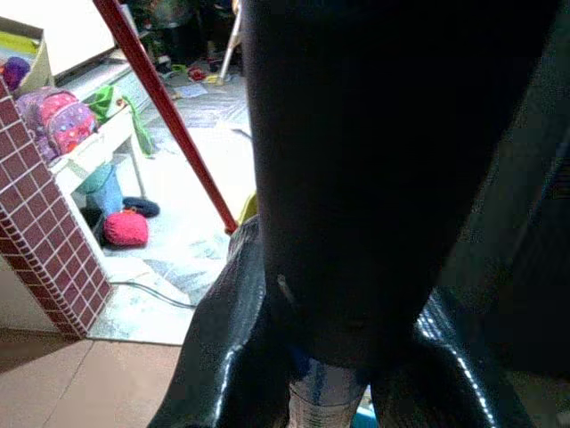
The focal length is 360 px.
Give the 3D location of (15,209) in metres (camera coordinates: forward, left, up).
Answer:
(0.775, 0.582, -0.001)

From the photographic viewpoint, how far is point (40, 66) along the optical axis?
3.587 feet

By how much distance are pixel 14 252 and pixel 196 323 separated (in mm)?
954

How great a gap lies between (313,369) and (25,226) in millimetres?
935

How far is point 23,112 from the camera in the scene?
3.084 ft

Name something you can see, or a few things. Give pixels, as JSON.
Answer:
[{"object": "red handle", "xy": [161, 99]}]

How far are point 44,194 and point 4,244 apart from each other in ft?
0.45

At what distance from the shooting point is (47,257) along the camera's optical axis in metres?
0.86

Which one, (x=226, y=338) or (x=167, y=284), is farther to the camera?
(x=167, y=284)

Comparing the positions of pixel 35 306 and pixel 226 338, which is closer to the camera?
pixel 226 338

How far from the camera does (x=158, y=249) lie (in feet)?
4.13

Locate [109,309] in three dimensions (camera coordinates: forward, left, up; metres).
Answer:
(1.065, 0.523, -0.299)

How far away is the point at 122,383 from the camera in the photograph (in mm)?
892

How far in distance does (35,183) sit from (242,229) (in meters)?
0.94

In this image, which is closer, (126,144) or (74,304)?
(74,304)

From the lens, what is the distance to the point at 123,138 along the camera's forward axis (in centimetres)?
123.7

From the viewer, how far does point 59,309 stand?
3.024ft

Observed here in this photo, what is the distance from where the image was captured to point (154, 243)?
1.28 m
